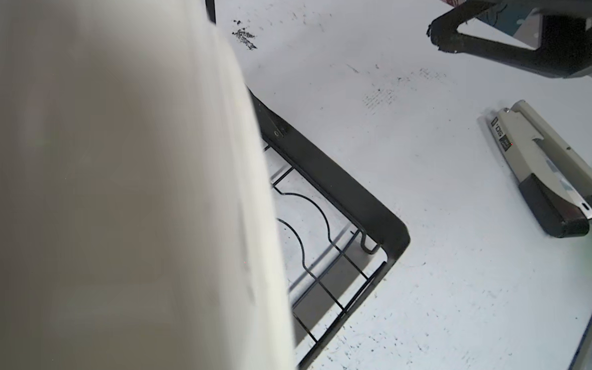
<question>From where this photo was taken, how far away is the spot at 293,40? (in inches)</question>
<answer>19.2 inches</answer>
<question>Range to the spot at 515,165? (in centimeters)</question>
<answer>41.5 centimeters</answer>
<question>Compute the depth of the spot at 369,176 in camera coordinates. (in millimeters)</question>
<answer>395 millimeters</answer>
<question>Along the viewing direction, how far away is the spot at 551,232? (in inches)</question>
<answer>15.0 inches</answer>
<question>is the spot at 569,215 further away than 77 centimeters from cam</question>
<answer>no</answer>
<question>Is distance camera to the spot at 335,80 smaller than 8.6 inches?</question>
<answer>no</answer>
